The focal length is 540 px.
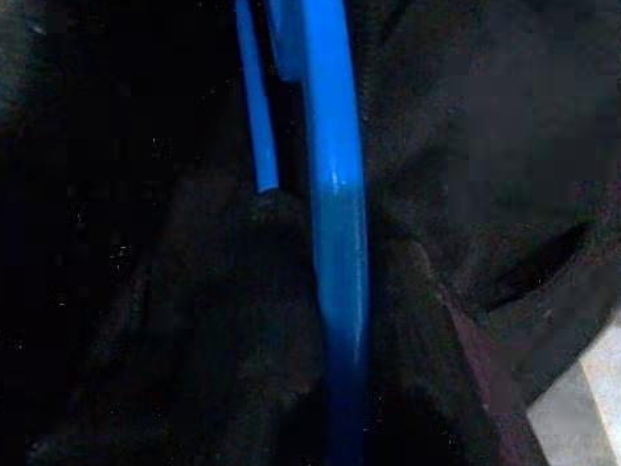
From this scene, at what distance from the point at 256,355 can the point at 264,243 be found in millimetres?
19

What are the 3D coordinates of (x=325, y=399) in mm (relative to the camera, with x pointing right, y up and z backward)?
(2, -19, -61)

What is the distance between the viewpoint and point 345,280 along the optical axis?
0.07 meters

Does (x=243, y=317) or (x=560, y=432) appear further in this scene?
(x=560, y=432)

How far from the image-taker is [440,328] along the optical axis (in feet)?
0.21

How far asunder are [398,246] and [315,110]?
2.1 centimetres

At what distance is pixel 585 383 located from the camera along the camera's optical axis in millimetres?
879

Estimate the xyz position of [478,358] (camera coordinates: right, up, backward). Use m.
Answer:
(0.020, -0.015, -0.065)

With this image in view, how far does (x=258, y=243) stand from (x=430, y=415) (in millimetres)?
31

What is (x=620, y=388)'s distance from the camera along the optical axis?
853mm

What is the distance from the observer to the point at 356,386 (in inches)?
2.52

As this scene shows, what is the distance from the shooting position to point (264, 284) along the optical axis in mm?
66

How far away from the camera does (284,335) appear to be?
6.0 centimetres

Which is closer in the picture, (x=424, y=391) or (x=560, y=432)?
(x=424, y=391)

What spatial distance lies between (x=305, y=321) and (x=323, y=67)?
3.2cm

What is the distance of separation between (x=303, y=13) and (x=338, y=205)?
26 millimetres

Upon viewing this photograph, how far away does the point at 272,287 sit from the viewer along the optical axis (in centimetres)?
6.5

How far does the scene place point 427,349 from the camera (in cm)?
6.0

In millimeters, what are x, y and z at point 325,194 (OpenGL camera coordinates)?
(2, 5, -66)

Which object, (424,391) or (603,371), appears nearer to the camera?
(424,391)

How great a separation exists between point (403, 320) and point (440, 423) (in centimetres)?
1.2
